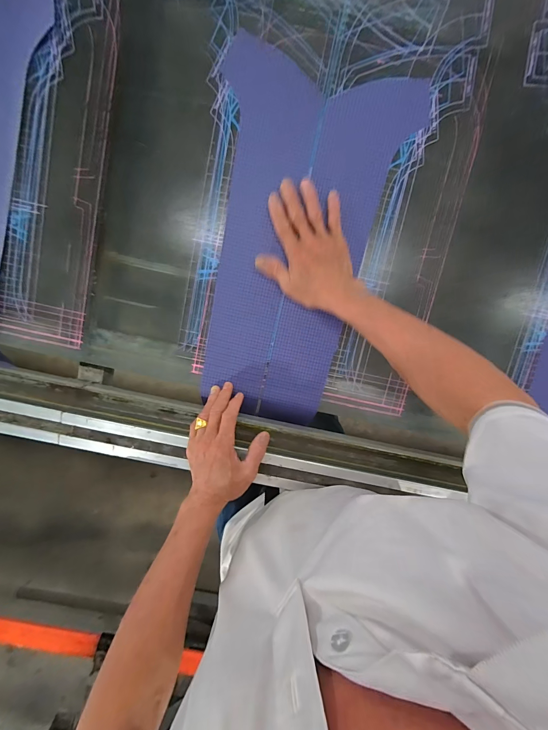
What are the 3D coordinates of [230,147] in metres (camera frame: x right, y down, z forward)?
(-0.057, -0.287, 0.397)

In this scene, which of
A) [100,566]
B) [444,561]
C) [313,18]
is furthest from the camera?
[100,566]

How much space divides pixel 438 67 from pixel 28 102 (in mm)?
525

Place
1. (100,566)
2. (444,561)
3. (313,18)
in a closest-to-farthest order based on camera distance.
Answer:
1. (444,561)
2. (313,18)
3. (100,566)

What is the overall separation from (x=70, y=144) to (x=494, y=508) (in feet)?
1.979

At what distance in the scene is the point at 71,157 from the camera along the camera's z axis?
39.5cm

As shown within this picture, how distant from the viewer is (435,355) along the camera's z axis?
32.6 centimetres

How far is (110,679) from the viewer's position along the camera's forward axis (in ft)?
0.895

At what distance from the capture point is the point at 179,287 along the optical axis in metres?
0.436

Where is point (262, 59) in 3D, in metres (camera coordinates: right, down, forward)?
(-0.015, -0.389, 0.383)

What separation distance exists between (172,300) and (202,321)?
5.7 centimetres

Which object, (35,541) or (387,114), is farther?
(35,541)

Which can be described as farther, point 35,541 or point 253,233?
point 35,541

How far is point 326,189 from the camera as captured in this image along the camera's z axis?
40.3cm

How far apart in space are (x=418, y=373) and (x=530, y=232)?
0.292m

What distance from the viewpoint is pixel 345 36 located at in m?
0.379

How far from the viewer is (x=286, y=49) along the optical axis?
381 mm

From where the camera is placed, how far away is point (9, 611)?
4.104 ft

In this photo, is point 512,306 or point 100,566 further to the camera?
point 100,566

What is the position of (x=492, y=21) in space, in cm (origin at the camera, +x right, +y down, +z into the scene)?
(27.6, -43.4, 38.0)

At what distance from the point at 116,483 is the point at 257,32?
137.6 centimetres

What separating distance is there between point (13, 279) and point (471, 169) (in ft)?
2.109

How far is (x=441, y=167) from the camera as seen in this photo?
15.92 inches
